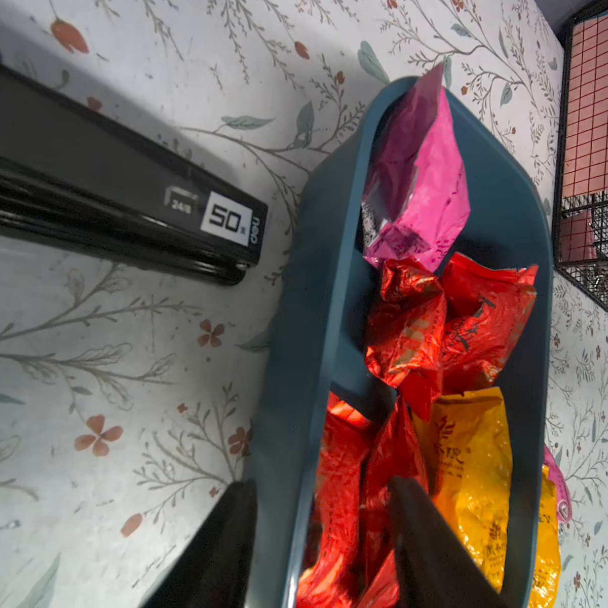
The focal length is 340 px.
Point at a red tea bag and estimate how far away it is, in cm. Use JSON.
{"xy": [405, 321], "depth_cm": 16.8}
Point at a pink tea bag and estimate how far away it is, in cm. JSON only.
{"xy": [415, 207], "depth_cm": 12.6}
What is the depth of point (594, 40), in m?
0.385
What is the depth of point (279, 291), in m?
0.175
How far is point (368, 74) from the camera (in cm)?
21.7
